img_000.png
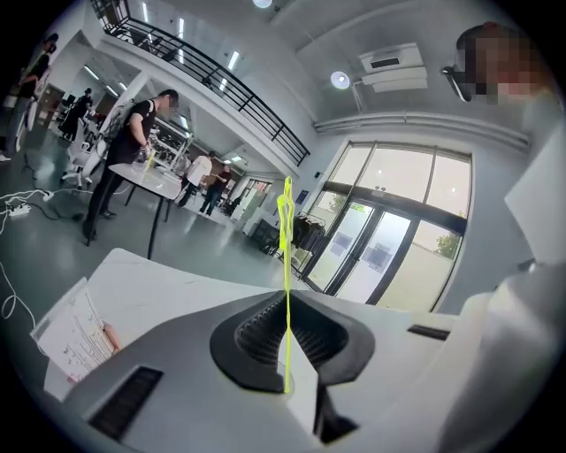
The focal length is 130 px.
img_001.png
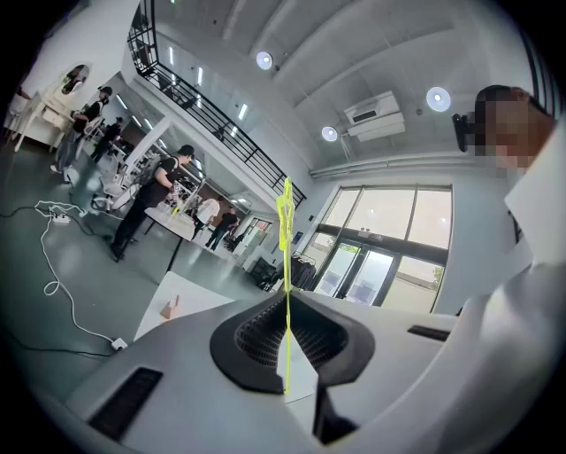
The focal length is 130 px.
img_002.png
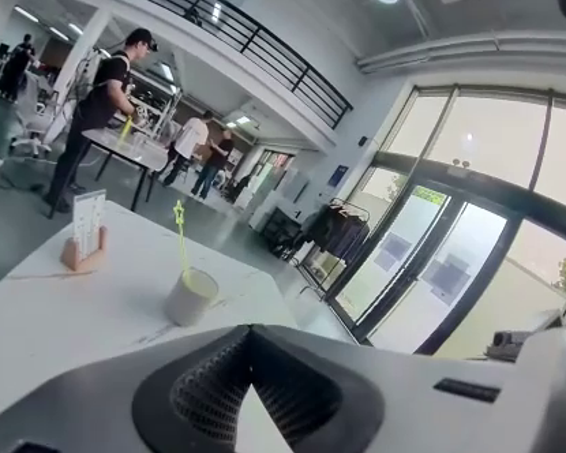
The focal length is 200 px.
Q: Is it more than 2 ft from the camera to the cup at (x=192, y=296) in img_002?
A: No.
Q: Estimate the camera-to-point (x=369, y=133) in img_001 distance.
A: 9.9 ft.
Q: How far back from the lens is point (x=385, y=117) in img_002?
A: 11.5 ft.
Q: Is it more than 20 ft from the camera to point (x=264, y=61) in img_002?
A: No.
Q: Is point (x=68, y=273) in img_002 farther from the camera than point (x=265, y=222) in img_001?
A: No.
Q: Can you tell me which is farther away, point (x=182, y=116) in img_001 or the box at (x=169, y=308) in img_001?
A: Point (x=182, y=116) in img_001.
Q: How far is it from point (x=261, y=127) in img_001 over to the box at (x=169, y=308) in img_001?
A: 18.1 ft.
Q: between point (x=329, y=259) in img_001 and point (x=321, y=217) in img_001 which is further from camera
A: Point (x=321, y=217) in img_001.
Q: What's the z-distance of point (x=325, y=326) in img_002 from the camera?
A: 8.5 ft.
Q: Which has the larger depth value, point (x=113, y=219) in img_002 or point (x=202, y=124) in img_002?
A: Point (x=202, y=124) in img_002.
